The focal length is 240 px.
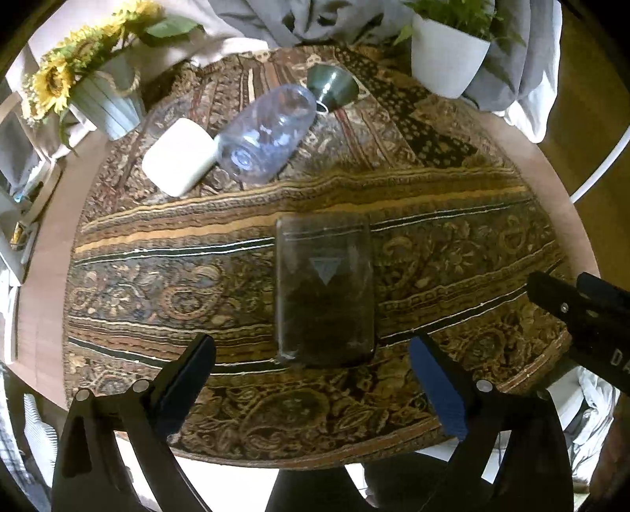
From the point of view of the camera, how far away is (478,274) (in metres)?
0.193

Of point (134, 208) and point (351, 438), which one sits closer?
point (351, 438)

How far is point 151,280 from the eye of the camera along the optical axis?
19.8cm

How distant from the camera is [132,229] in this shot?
0.221 meters

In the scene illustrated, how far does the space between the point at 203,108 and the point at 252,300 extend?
338 millimetres

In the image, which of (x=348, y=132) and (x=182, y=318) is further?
(x=348, y=132)

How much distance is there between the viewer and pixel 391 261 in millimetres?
200

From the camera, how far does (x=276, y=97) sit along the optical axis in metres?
0.206

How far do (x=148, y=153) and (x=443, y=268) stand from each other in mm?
311

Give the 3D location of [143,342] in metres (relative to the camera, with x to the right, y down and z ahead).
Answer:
(-0.155, 0.069, 0.176)

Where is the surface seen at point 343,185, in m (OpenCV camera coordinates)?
(0.031, -0.081, 0.229)

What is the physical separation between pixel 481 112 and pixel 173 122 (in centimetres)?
56.2

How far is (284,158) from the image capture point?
21.3 centimetres

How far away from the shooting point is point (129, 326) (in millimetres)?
181

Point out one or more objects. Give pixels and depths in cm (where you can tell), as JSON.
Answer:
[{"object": "sunflower vase", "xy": [106, 102]}, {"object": "clear glass cup", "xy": [325, 292]}, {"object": "clear bluish cup", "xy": [266, 136]}, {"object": "dark green cup", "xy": [333, 87], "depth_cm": 24.5}, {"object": "white plant pot", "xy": [449, 65]}, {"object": "white cup", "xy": [179, 158], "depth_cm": 19.4}]

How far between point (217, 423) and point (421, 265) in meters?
0.216

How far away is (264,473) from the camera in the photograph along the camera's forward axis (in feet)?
0.451

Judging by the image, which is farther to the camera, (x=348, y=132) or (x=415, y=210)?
(x=348, y=132)
